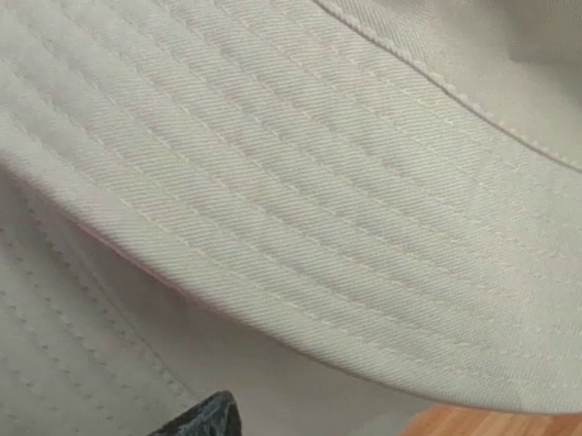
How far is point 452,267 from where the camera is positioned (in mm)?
152

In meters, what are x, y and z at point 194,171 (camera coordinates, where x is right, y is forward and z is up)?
(-0.015, 0.142, 0.007)

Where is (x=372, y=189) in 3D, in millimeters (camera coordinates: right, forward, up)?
(15, 147, 5)

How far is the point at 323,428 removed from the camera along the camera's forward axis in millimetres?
196

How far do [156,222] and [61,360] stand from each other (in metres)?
0.055

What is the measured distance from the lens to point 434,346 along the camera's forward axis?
0.151m

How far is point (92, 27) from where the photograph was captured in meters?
0.144

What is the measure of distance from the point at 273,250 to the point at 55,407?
0.069 metres

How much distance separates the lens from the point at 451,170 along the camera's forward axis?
15.3 cm

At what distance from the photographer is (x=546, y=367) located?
165 mm

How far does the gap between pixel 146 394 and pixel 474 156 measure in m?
0.086

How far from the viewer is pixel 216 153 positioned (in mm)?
143

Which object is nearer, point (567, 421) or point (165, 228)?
point (165, 228)

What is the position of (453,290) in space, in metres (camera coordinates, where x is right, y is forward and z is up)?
(0.030, 0.152, -0.013)

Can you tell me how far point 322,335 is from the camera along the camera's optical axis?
142 millimetres

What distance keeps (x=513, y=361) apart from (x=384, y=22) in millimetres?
69

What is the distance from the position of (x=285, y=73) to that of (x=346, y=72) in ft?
0.035

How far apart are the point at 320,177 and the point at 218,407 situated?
4.3cm

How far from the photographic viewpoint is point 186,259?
0.138 metres
